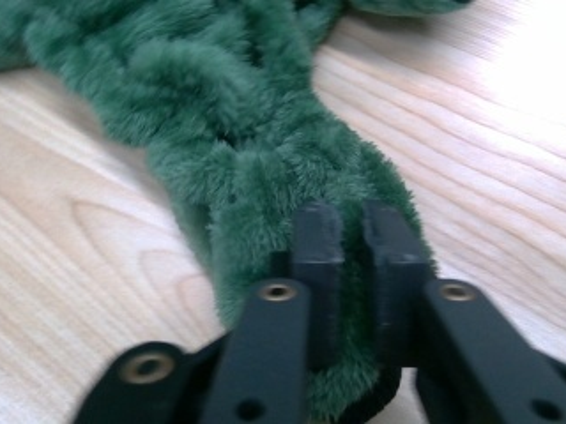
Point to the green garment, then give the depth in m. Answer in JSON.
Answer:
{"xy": [275, 159], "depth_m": 0.099}

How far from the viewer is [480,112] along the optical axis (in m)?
0.13

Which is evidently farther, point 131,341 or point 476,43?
point 476,43

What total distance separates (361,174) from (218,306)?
48mm

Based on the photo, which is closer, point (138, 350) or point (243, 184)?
point (138, 350)

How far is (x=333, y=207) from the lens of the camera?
0.09 meters

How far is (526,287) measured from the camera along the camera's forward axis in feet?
0.35

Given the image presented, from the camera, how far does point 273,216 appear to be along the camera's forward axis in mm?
93

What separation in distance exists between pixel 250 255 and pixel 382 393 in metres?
0.04

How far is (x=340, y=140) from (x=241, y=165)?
0.03m

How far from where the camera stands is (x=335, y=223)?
8.6 cm

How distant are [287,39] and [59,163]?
0.09 meters

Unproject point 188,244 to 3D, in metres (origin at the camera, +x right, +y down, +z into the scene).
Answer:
(-0.028, 0.010, 0.119)

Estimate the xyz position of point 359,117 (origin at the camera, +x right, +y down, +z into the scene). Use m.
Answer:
(0.028, -0.034, 0.136)

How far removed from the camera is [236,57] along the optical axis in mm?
119

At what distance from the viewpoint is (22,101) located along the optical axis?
0.15 metres

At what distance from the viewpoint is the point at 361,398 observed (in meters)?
0.08
